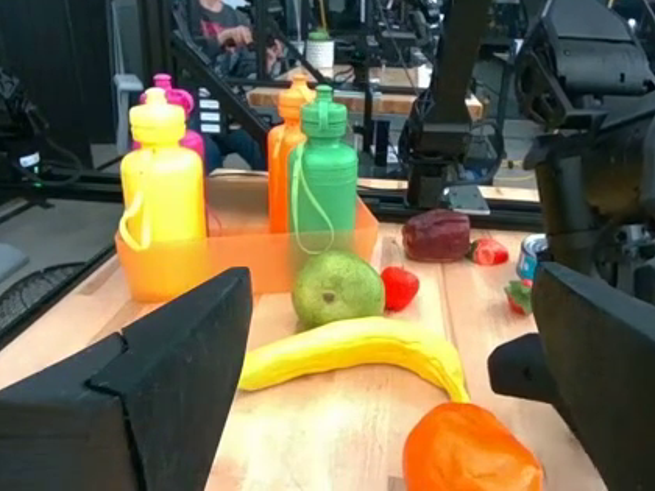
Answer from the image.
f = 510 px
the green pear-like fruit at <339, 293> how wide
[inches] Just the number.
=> 3.0
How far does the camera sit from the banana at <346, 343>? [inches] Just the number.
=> 15.5
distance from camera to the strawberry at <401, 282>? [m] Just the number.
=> 0.490
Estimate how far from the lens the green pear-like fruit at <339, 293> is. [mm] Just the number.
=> 421
